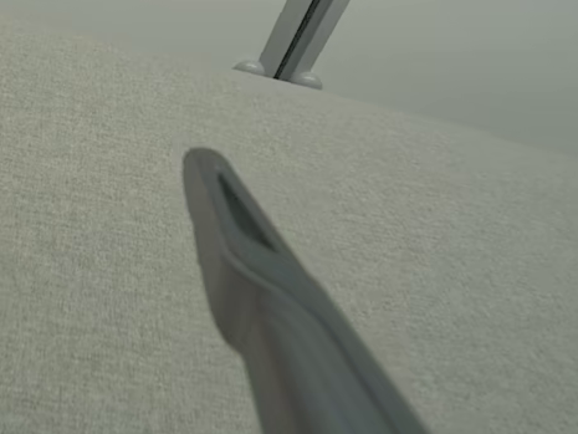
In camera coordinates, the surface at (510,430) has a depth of 27.8cm.
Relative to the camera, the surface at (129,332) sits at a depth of 22.3cm.
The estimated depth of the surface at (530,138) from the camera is 92.0cm.
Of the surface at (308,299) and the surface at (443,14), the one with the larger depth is the surface at (443,14).
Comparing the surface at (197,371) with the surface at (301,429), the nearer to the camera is the surface at (301,429).
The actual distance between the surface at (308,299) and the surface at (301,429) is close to 1.6cm.
